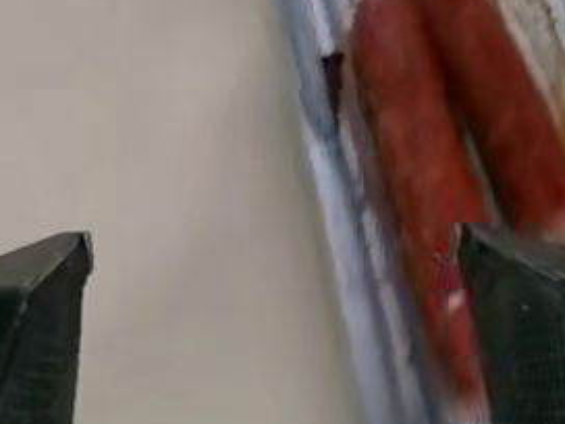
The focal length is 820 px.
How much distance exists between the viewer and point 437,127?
0.185 meters

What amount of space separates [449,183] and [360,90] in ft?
0.110

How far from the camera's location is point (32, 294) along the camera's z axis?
0.074 metres

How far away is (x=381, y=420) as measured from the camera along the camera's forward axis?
0.569 ft

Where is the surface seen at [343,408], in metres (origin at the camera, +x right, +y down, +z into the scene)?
(0.013, 0.043, 0.181)

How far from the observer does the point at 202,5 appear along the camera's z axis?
0.714 feet

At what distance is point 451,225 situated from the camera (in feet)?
0.578

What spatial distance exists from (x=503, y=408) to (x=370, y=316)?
9.0 centimetres

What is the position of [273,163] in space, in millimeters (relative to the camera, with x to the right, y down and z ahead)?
(-3, -12, 202)

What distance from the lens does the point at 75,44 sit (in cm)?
20.9

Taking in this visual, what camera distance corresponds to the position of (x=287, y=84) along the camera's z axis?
0.210 meters

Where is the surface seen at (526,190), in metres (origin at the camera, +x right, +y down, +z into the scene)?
(0.053, -0.005, 0.183)

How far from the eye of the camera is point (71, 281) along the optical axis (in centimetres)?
9.1

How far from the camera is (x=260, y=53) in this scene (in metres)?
0.213
